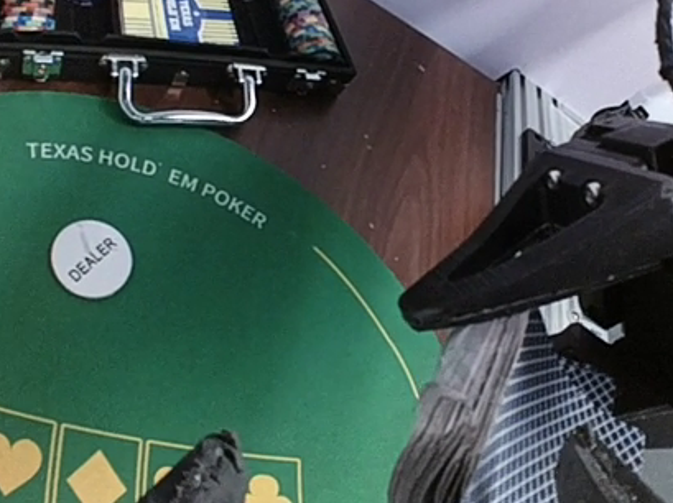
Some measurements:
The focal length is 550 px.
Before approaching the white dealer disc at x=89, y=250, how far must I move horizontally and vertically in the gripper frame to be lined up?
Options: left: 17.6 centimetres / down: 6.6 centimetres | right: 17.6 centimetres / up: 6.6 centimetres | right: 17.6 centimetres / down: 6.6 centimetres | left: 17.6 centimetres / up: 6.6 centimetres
left: 17.6 centimetres / down: 6.6 centimetres

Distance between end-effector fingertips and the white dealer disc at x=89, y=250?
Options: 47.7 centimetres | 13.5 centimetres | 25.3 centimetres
25.3 centimetres

